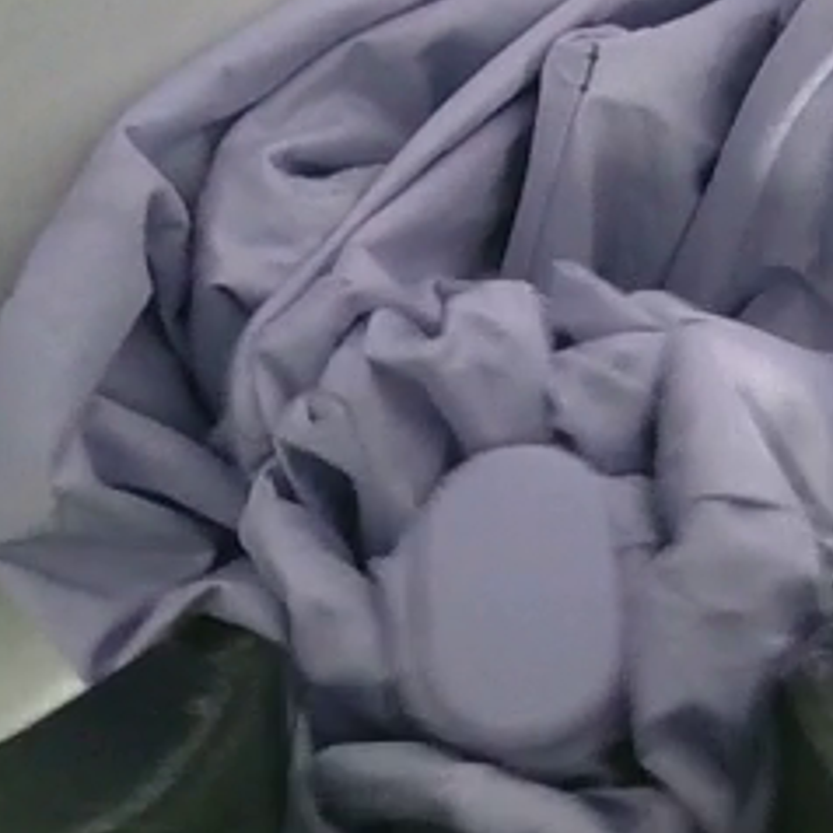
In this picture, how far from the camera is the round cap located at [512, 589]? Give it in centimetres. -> 11 cm.
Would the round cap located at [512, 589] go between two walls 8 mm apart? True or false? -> false
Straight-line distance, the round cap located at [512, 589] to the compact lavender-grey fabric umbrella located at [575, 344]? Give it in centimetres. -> I get 2 cm.
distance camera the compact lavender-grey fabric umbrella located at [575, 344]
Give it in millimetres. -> 117 mm from the camera.
